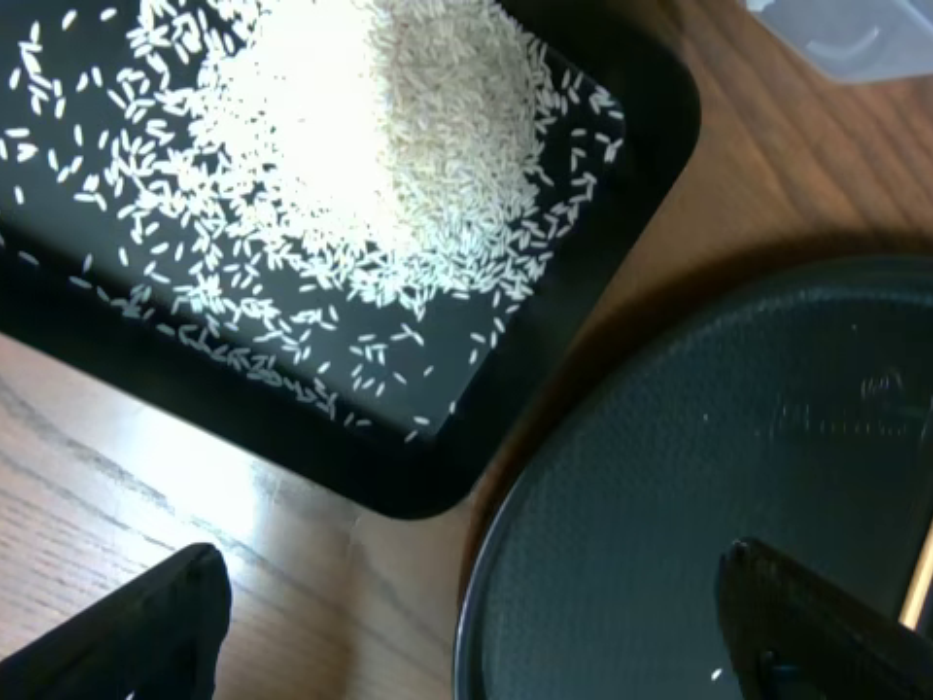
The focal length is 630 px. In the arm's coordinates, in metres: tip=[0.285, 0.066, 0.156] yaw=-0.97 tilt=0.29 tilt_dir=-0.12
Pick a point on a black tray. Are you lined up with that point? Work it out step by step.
Black tray: pixel (407, 475)
Where the gripper would land: (393, 338)
Gap right in the image ≈ 0.003 m
Gap up in the image ≈ -0.053 m
Image right, in the arm's axes = (cos(yaw), sin(yaw)) = (cos(-0.97), sin(-0.97)) = (0.565, -0.825)
Image up, in the arm's axes = (-sin(yaw), cos(yaw)) = (0.825, 0.565)
Move = gap right × image right + gap up × image up = 0.003 × (0.565, -0.825) + (-0.053) × (0.825, 0.565) = (-0.042, -0.032) m
Target = tip + move = (0.285, 0.066) + (-0.042, -0.032) = (0.243, 0.034) m
Distance to move = √((-0.042)² + (-0.032)²) = 0.053 m
Lined up (within 0.02 m)? 0.053 ≥ 0.02, so no
